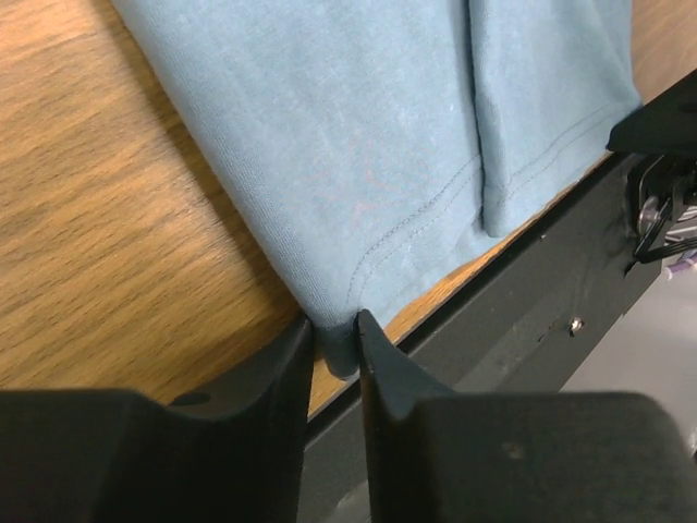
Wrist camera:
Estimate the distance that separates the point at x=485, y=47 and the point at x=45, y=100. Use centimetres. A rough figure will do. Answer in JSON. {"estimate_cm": 14}
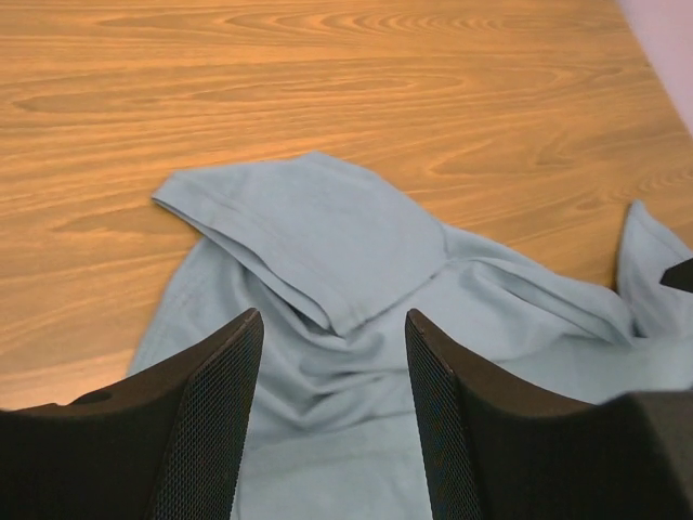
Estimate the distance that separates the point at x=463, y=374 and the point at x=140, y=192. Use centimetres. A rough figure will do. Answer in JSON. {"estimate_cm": 27}
